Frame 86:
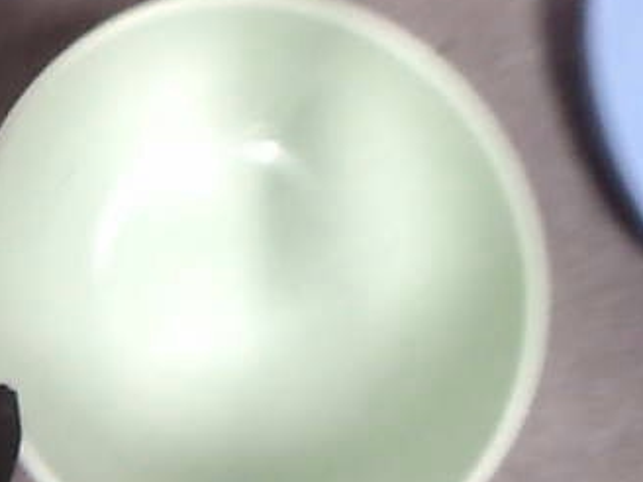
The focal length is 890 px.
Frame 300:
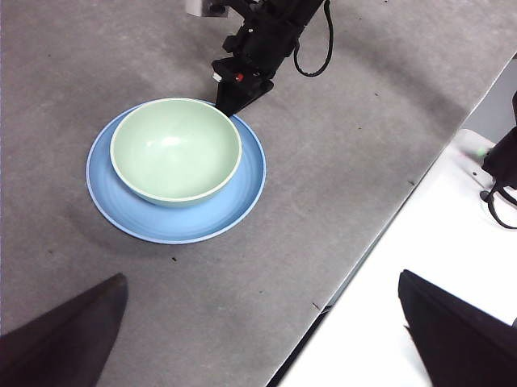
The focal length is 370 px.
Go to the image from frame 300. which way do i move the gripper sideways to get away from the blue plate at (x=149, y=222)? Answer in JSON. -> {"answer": "right"}
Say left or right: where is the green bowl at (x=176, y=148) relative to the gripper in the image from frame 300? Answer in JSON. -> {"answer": "left"}
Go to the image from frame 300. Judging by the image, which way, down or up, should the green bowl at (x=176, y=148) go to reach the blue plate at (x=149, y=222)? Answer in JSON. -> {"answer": "down"}
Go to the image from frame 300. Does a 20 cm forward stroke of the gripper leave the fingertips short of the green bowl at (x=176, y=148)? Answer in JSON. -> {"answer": true}
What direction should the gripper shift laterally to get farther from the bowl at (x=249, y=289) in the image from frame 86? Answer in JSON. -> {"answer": "right"}
